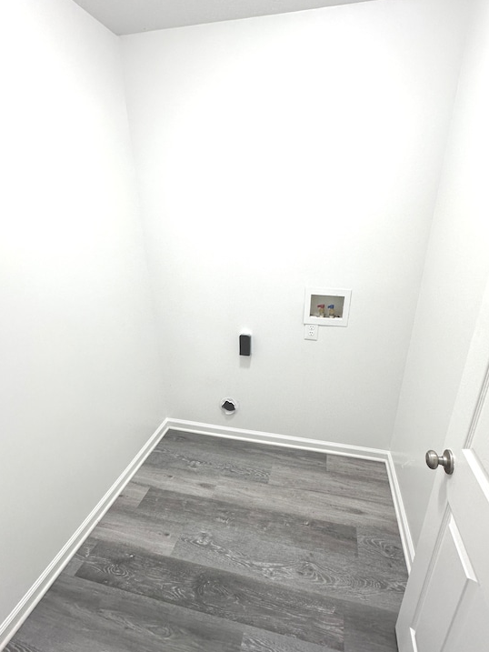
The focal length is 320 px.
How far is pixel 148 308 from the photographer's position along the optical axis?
200 cm

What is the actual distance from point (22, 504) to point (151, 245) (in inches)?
53.5

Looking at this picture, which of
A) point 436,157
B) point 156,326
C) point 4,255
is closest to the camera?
point 4,255

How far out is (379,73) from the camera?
4.33 ft

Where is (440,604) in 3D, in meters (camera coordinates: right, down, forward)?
(0.52, 0.74, 0.81)

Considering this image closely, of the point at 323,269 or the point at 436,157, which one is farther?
the point at 323,269

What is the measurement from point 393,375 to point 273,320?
76 centimetres

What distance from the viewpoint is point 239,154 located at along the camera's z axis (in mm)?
1577

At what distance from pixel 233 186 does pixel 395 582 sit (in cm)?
198

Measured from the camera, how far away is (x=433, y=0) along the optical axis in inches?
46.8

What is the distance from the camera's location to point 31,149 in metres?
1.21

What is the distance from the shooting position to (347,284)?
1678 mm

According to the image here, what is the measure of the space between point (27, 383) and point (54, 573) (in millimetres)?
898

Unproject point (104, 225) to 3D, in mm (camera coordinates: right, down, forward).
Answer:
(-673, -483, 1596)

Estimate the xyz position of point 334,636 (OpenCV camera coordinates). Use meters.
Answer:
(0.35, 1.19, 1.20)

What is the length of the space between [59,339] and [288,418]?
4.59 feet

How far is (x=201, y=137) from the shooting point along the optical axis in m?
1.59

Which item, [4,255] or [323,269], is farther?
[323,269]

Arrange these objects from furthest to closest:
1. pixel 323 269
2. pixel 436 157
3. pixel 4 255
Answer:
pixel 323 269 → pixel 436 157 → pixel 4 255

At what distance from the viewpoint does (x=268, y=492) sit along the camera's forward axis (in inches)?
72.0

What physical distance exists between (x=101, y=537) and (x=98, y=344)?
975mm

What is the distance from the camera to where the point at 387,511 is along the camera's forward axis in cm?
168

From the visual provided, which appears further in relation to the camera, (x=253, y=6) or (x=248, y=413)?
(x=248, y=413)
